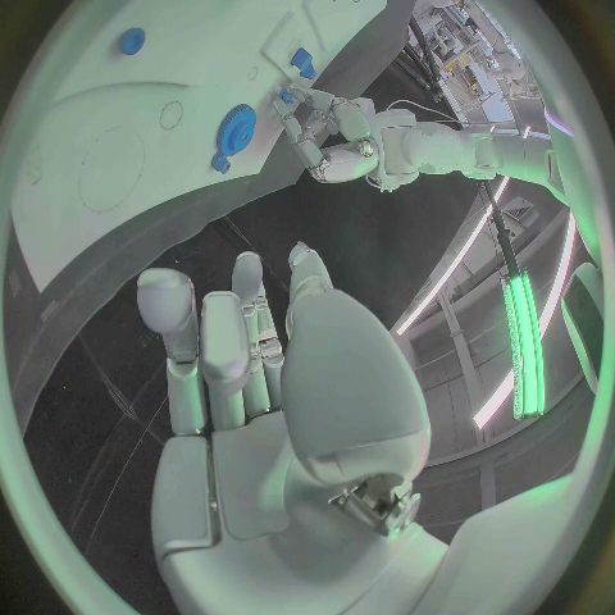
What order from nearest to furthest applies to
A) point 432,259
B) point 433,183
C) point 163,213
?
point 163,213 < point 433,183 < point 432,259

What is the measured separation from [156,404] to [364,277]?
1.12 m

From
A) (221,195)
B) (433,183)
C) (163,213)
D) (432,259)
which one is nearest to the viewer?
(163,213)

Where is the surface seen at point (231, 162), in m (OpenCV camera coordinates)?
(-0.114, -0.187, 0.228)

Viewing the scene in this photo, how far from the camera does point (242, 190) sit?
0.34 metres

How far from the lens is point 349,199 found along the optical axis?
760 millimetres

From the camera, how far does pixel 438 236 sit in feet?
2.50

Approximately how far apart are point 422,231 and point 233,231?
1.03 m

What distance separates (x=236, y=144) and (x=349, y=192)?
27.49 inches

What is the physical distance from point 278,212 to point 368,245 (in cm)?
49.1

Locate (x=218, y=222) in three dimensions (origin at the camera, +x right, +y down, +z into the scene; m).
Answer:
(-0.451, -0.365, 0.829)

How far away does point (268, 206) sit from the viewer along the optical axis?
2.686 ft

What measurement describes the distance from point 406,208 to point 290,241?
0.63 meters

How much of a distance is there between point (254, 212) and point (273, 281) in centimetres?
31.8

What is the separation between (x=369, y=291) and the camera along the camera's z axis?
998 millimetres

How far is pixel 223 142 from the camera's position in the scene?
165 mm

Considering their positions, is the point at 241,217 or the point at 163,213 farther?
the point at 241,217

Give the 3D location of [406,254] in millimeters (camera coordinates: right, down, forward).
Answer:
(587, -235, 850)

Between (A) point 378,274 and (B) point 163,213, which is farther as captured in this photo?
(A) point 378,274

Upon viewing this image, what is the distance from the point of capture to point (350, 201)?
76.7cm

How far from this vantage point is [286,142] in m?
0.34

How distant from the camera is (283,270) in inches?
38.67
